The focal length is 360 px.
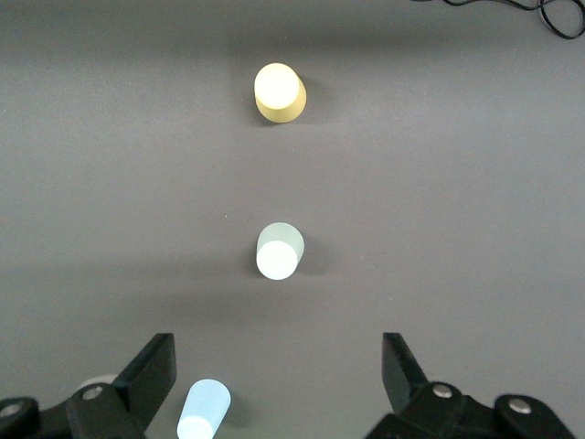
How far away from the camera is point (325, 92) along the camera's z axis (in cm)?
52.8

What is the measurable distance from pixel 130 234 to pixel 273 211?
23.8 centimetres

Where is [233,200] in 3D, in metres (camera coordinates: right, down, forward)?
(-0.097, -0.032, 0.561)

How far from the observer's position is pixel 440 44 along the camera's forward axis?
20.14 inches

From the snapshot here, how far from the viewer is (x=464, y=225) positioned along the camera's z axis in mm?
558

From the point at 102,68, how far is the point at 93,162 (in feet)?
0.470

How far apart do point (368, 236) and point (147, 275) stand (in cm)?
37.0

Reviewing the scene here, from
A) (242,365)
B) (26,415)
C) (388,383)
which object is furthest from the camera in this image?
(242,365)

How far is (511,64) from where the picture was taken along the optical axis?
0.514 meters

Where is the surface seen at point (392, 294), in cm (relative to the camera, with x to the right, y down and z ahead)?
(16.1, 12.2, 58.2)

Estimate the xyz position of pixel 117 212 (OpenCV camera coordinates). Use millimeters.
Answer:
(-287, -13, 569)

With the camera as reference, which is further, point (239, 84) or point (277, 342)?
point (277, 342)

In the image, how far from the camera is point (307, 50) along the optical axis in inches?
20.39

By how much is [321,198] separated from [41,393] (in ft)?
2.006

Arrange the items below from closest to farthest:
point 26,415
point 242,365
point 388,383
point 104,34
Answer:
1. point 26,415
2. point 388,383
3. point 104,34
4. point 242,365

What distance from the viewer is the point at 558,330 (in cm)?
58.6

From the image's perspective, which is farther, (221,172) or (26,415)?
(221,172)

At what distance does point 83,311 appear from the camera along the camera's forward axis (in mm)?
602

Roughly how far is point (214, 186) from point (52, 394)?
0.488 meters

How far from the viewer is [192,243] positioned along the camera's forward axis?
57.5 centimetres

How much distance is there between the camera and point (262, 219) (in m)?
0.565

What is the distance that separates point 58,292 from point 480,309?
0.710 m

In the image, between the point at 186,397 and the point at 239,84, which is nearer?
the point at 239,84
